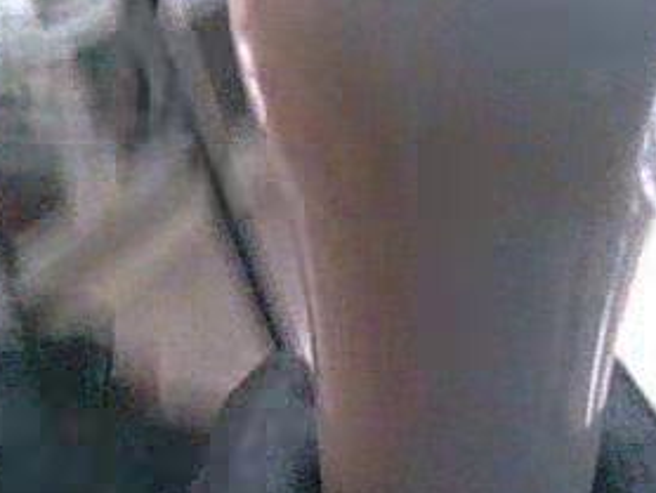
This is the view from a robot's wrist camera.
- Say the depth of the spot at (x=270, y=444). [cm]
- 7 centimeters
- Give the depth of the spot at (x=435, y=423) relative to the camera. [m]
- 0.06 meters
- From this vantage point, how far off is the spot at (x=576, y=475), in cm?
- 6 centimeters
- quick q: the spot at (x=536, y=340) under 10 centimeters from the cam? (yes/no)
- Yes
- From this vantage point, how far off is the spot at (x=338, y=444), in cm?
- 6 centimeters
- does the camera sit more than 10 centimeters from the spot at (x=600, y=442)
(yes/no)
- No
